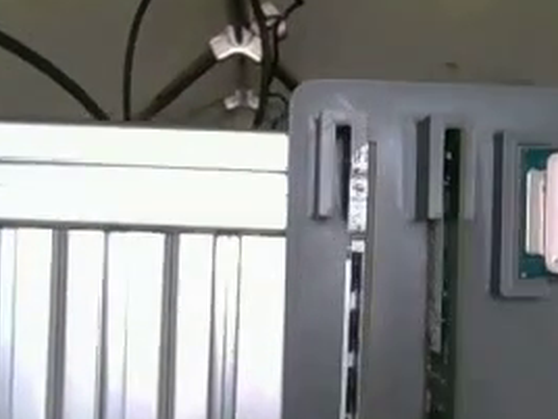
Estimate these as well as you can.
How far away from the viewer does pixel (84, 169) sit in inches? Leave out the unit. 11.6
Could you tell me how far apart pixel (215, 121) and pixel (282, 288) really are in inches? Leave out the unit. 32.7
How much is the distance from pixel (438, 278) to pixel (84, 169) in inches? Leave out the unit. 5.2
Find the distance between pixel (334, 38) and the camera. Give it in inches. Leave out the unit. 45.7
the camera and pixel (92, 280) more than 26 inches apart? no
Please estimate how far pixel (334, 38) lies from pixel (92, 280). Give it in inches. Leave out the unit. 36.1
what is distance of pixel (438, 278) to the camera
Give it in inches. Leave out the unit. 11.0
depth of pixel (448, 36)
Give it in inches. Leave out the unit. 46.0
